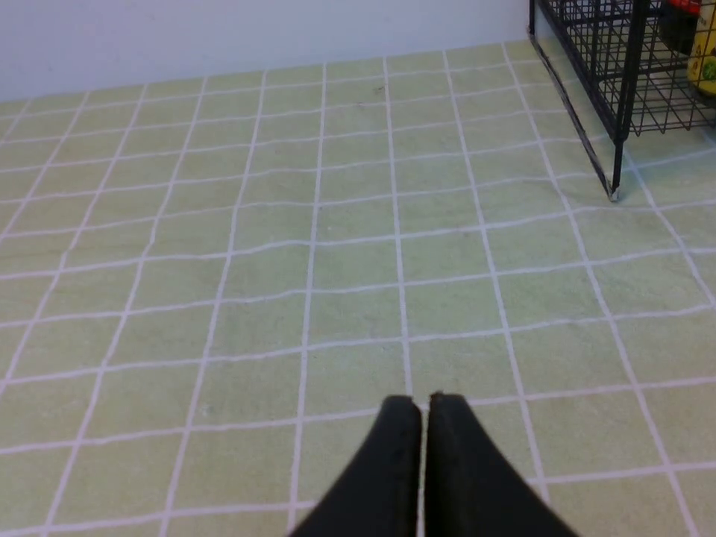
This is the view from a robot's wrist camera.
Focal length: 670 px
The distance from the camera to the point at (500,148) is 17 inches.
In this image, the depth of the point at (308,178) is roughly 17 inches.
Looking at the point at (435,431) and the point at (418,328), the camera sits closer to the point at (435,431).
The camera sees the point at (497,27) at a depth of 22 inches.
